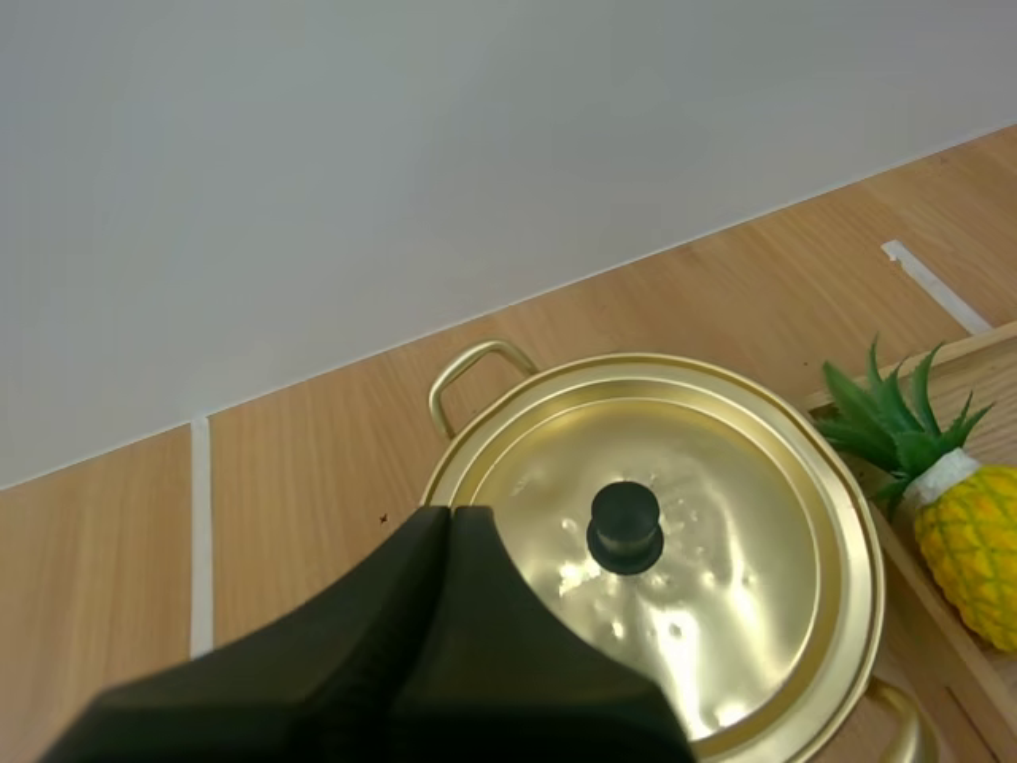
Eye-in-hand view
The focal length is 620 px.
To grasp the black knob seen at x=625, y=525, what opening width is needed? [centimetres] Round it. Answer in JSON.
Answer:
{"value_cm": 3}
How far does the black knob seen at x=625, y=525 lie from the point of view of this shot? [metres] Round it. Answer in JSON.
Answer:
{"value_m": 0.22}
